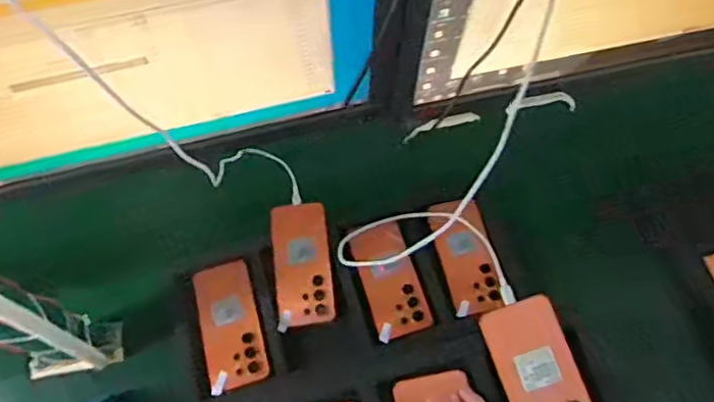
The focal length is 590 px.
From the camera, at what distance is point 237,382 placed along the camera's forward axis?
30.96 inches

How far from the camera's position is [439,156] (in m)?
0.80

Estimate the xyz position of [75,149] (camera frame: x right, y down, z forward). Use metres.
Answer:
(-0.224, -0.042, 0.472)

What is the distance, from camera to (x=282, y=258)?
841 millimetres

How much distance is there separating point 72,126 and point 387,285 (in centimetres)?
49.0

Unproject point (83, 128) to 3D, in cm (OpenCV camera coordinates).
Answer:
(-21.4, -5.8, 46.2)

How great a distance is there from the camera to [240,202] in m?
0.86

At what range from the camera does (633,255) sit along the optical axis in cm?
86.4

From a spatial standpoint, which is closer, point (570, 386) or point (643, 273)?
point (570, 386)

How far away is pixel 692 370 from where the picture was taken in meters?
0.82

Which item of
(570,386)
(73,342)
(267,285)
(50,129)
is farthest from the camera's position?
(267,285)

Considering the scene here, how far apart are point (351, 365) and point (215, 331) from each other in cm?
19.3

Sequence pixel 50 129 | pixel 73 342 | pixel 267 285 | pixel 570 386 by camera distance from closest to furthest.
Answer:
pixel 50 129 < pixel 570 386 < pixel 73 342 < pixel 267 285

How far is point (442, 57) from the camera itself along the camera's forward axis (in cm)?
40.1

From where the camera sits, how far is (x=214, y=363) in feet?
2.62

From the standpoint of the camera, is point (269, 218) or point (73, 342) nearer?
point (73, 342)

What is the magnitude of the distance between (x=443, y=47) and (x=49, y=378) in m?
0.73

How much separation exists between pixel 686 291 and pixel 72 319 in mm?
819

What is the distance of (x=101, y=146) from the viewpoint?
0.48 meters

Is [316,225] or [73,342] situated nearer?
[73,342]

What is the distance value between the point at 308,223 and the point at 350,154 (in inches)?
4.57

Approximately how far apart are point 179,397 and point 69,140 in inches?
17.07

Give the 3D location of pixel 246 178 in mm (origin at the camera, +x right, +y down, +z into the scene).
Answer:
(-161, -34, 859)
